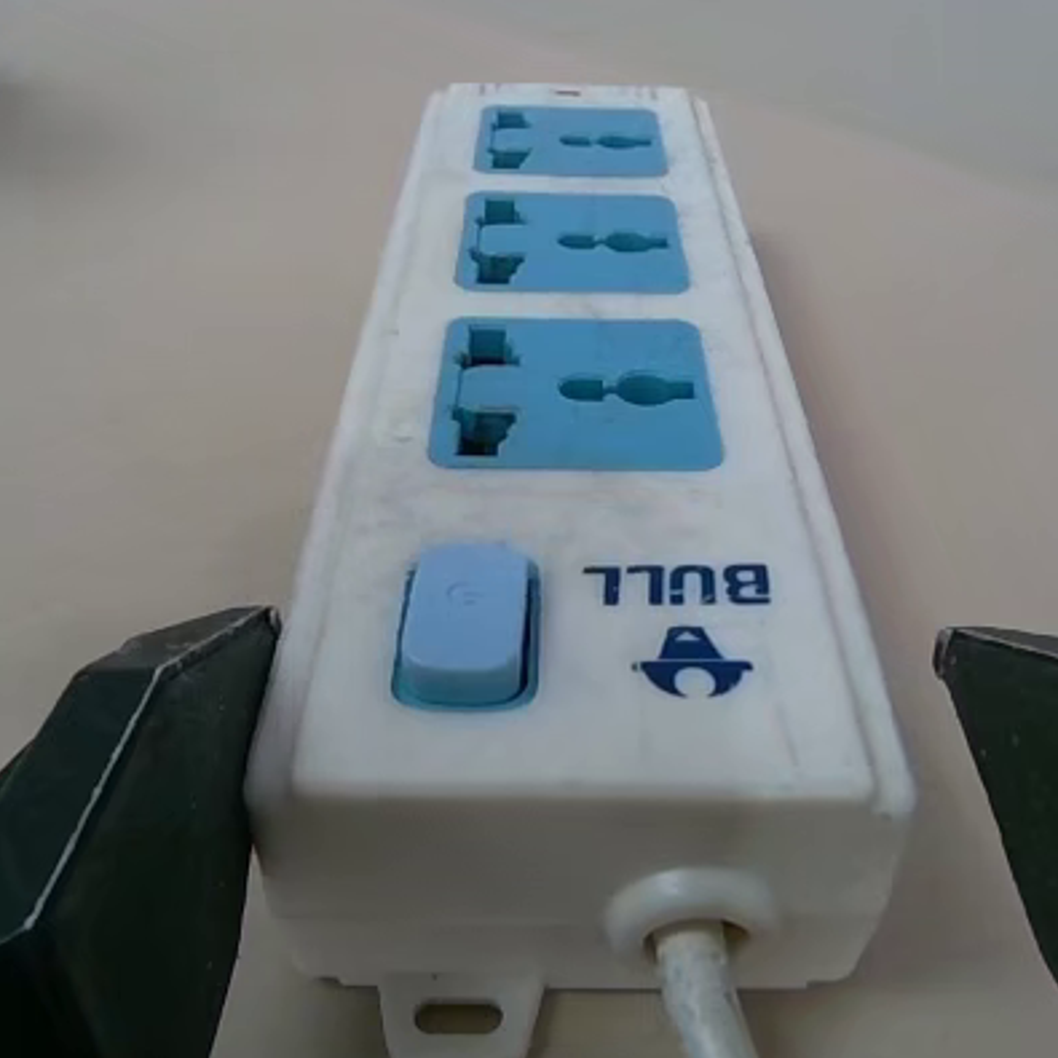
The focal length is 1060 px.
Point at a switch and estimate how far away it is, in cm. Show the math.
Location: (467, 625)
Edges: (400, 622), (534, 629)
Span in the image = √((534 - 400)² + (629 - 622)²) = 134 px
Physical span ≈ 1.2 cm
Distance = focal length × physical span / span in the image = 1060 × 1.2 / 134 = 9.5 cm
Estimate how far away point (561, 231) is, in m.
0.154
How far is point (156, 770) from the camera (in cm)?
7.1
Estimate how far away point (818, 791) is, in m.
0.083
